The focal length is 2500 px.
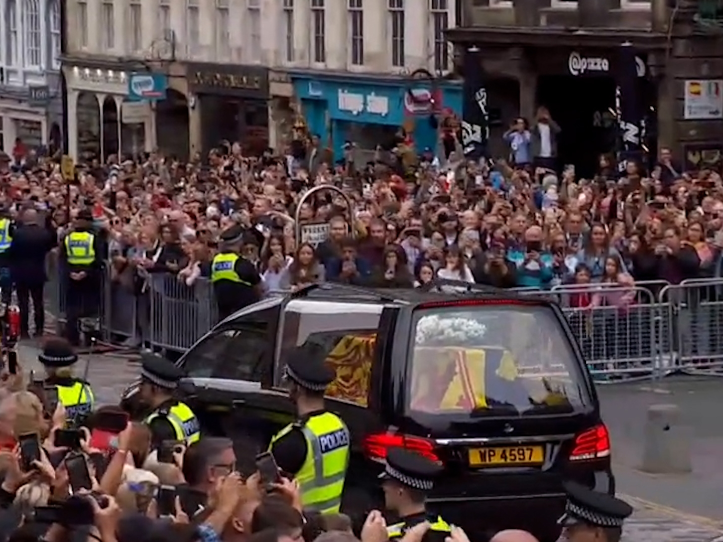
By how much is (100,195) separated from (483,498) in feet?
61.8

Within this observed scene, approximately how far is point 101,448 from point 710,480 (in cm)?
732

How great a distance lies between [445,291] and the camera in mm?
14208

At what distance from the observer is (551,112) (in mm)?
42969

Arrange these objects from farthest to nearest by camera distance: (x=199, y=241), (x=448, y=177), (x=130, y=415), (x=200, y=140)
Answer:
(x=200, y=140) > (x=448, y=177) > (x=199, y=241) > (x=130, y=415)

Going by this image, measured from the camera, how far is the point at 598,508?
26.7 ft

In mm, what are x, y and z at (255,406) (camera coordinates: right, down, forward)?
(-618, 792, 14612)

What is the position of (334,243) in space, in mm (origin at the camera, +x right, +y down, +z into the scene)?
(-245, -249, 22749)

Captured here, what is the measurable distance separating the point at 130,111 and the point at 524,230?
33.9 meters

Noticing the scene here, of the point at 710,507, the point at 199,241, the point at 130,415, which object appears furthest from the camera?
the point at 199,241

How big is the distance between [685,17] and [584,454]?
86.2 feet

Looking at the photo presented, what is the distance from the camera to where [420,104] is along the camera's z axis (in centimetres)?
4539

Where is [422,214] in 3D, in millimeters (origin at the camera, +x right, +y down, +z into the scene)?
(621, -579, 25632)

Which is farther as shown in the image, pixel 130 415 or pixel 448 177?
pixel 448 177

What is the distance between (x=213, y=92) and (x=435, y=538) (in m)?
45.3

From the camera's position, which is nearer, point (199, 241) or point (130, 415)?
point (130, 415)

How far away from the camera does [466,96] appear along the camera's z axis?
4424cm

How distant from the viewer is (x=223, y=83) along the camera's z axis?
5307 cm

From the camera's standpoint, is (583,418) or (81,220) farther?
(81,220)

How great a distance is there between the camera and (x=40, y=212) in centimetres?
2755

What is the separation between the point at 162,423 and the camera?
12.0 m

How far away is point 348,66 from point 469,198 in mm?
21556

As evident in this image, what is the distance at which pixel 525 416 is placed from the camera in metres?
13.7
